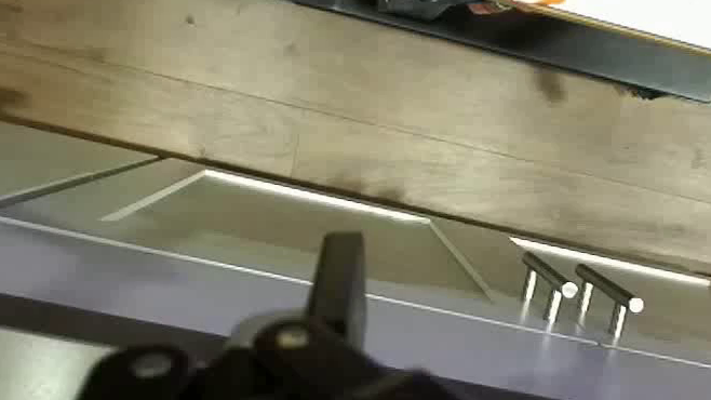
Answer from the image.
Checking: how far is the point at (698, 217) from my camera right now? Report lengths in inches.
I'd say 52.5 in.

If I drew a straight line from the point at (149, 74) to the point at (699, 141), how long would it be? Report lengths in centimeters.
They're about 91.5 cm apart.

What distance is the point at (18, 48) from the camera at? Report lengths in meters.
The point at (18, 48) sits about 1.253 m away.

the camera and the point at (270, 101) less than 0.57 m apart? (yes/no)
no

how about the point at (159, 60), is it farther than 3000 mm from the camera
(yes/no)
no

